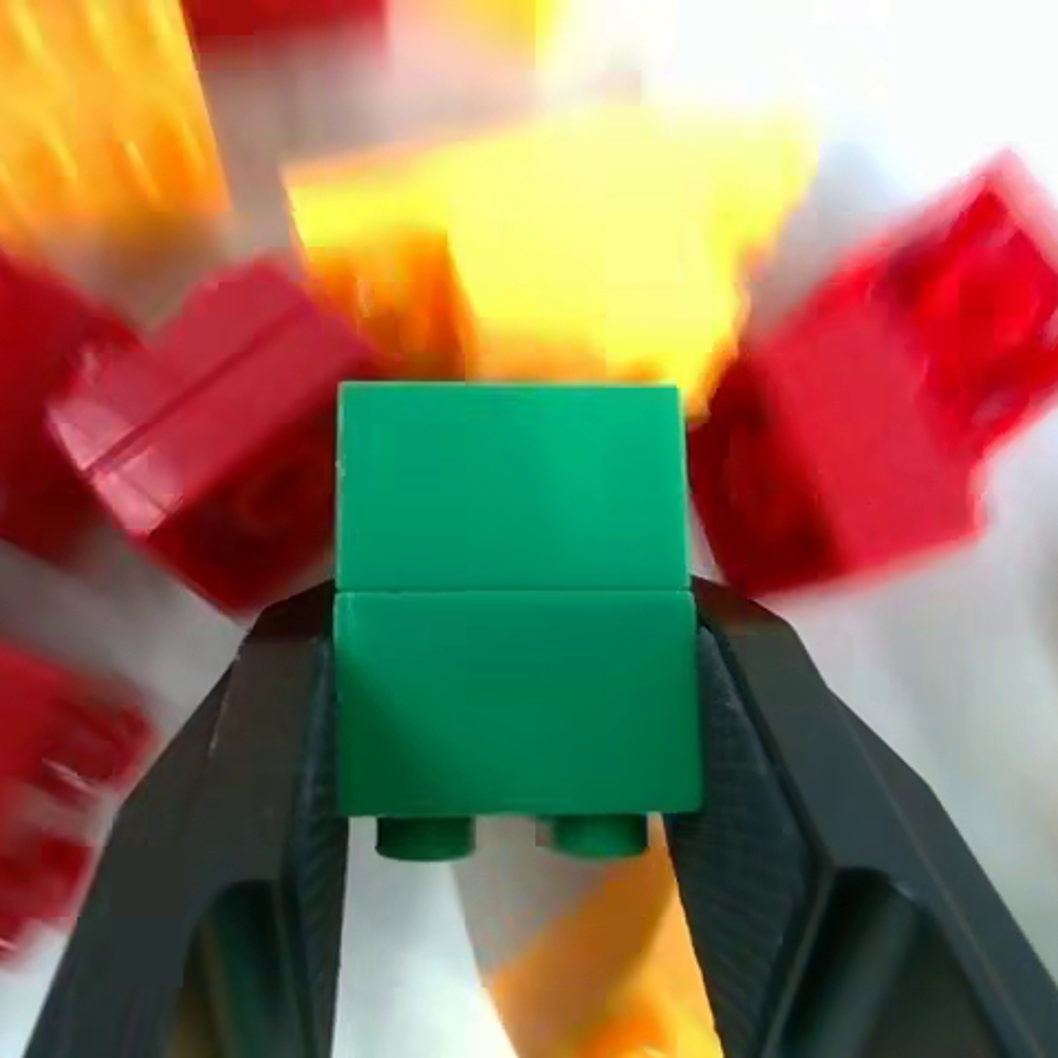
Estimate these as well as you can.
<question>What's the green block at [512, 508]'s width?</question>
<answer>Approx. 0.020 metres.</answer>
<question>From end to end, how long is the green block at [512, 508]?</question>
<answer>Approx. 0.032 metres.</answer>
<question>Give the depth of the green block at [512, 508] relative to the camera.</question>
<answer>Approx. 0.080 metres.</answer>
